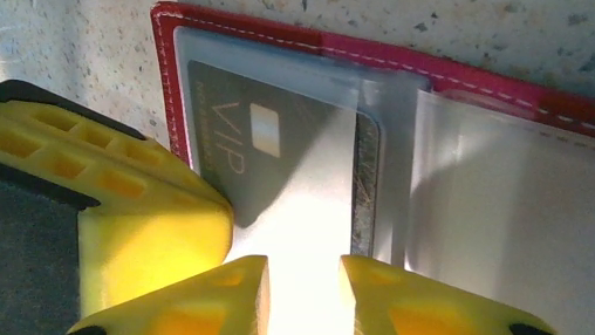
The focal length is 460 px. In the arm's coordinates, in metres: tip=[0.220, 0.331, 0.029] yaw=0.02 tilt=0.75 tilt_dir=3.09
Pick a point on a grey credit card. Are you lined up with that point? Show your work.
Grey credit card: pixel (271, 150)
Where the gripper would land if it went straight down: (340, 249)
Error right in the picture ≈ -0.020 m
Error up in the picture ≈ 0.017 m
Picture right, in the arm's axes = (cos(yaw), sin(yaw)) = (cos(0.02), sin(0.02)) = (1.000, 0.020)
Picture up, in the arm's axes = (-sin(yaw), cos(yaw)) = (-0.020, 1.000)
Move = error right * picture right + error up * picture up = -0.020 * (1.000, 0.020) + 0.017 * (-0.020, 1.000) = (-0.020, 0.017) m
Target = tip + move = (0.220, 0.331) + (-0.020, 0.017) = (0.200, 0.348) m
Distance to move = sqrt((-0.020)^2 + 0.017^2) = 0.026 m
Lined up (within 0.02 m)? 0.026 >= 0.02, so no
